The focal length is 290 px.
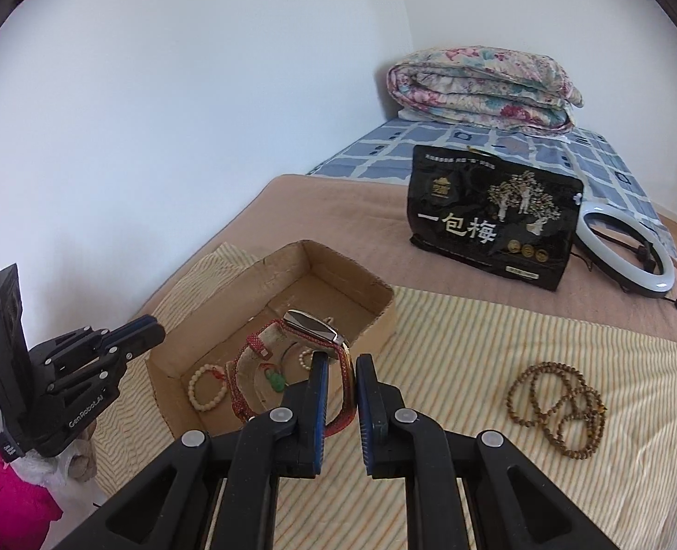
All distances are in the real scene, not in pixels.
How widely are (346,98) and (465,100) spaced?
0.435 meters

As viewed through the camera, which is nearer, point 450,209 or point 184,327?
point 184,327

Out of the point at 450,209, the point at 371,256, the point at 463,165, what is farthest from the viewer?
the point at 371,256

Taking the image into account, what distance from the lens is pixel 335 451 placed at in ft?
0.750

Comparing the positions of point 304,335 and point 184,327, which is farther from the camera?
point 184,327

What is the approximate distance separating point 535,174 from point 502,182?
0.149 feet

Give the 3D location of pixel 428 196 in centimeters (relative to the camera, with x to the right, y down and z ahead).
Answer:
(12.2, -10.8, 36.4)

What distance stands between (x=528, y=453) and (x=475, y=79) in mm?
1080

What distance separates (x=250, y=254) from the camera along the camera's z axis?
1.552 ft

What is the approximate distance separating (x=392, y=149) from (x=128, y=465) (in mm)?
932

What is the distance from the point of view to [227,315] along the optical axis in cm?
34.2

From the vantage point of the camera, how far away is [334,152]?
2.777 ft

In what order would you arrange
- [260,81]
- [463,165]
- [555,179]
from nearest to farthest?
[555,179] → [463,165] → [260,81]

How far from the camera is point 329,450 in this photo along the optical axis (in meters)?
0.230

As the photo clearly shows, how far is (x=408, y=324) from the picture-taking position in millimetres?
319

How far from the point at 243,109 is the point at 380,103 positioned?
2.200 feet

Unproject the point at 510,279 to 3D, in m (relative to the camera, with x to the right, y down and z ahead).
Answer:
(0.233, 0.005, 0.336)

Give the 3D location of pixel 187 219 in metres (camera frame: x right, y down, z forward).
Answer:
(-0.305, -0.114, 0.511)

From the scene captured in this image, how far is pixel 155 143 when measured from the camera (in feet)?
1.311

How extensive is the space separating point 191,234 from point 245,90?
344 mm

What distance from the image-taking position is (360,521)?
0.573 ft

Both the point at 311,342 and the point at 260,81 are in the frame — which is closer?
the point at 311,342

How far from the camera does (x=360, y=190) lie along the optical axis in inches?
22.48
